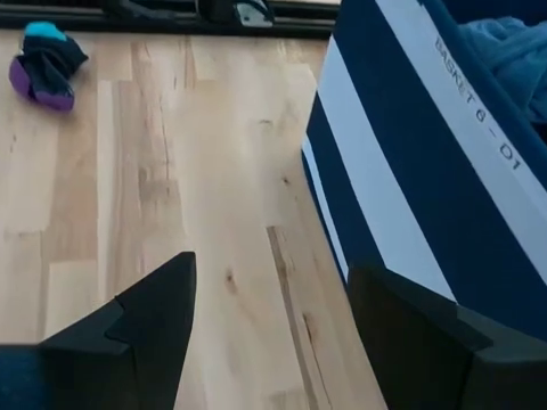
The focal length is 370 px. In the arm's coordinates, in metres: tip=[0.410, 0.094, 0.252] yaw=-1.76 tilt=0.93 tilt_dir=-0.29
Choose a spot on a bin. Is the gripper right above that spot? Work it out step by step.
Bin: at (409, 171)
Where the gripper would land: (215, 381)
Offset right in the image ≈ 0.120 m
Offset up in the image ≈ 0.115 m
Image right, in the arm's axes = (cos(yaw), sin(yaw)) = (cos(-1.76), sin(-1.76)) = (-0.188, -0.982)
Image up, in the arm's axes = (-sin(yaw), cos(yaw)) = (0.982, -0.188)
Move = offset right · image right + offset up · image up = 0.120 · (-0.188, -0.982) + 0.115 · (0.982, -0.188) = (0.090, -0.139) m
Target = tip + move = (0.410, 0.094) + (0.090, -0.139) = (0.500, -0.045) m
Length of the move = √(0.090² + (-0.139)²) = 0.166 m
Lined up (within 0.02 m)? 0.166 ≥ 0.02, so no
